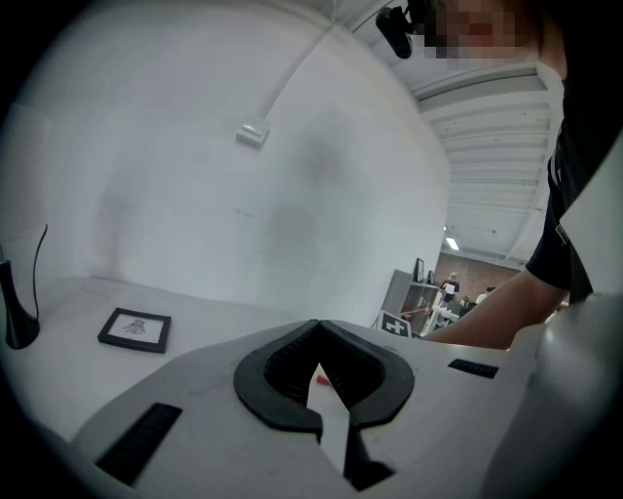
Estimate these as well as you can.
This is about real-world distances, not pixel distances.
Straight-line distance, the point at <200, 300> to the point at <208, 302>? 1.2in.
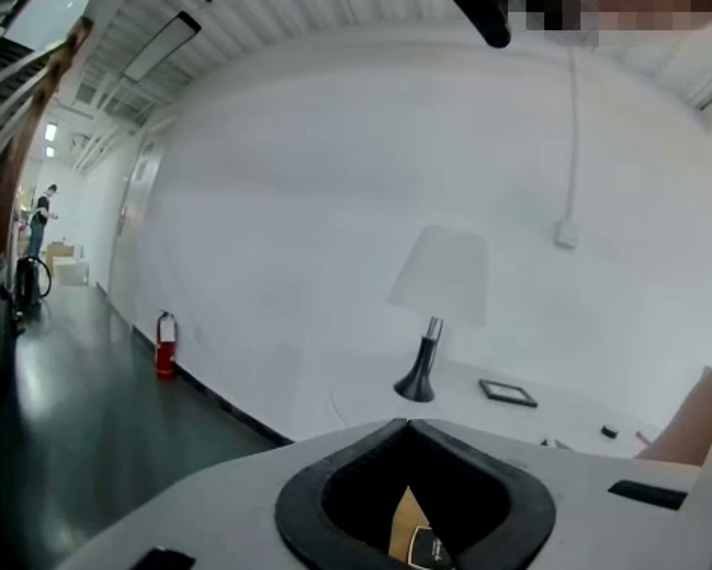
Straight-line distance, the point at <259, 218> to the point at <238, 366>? 31.3in.
